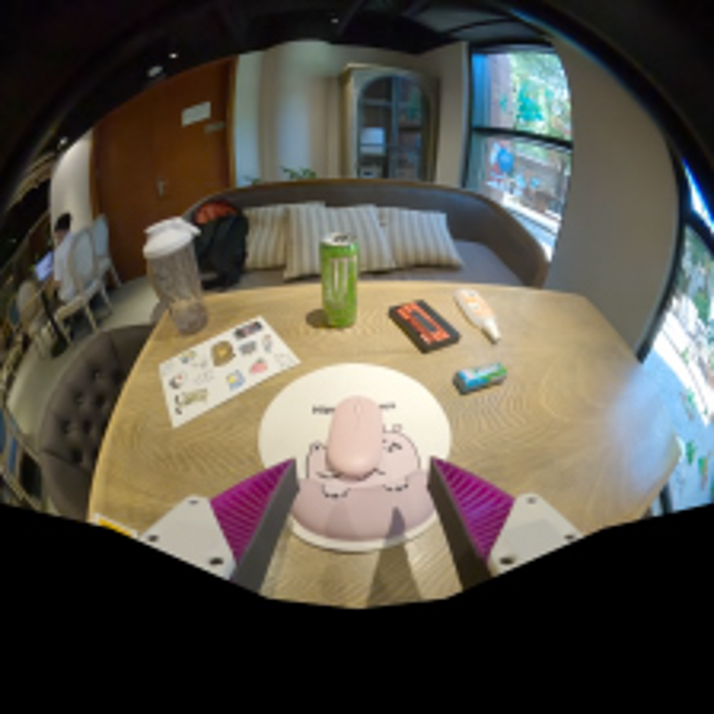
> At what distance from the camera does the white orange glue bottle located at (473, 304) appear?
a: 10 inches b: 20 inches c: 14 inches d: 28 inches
b: 20 inches
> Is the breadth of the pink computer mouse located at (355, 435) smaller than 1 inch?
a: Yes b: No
b: No
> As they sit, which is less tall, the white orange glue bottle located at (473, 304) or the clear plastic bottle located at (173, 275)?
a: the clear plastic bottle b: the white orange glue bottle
b: the white orange glue bottle
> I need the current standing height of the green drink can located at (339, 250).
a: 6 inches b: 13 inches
a: 6 inches
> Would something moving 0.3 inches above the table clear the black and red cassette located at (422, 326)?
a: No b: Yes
a: No
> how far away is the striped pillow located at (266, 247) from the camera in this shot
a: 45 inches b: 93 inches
a: 45 inches
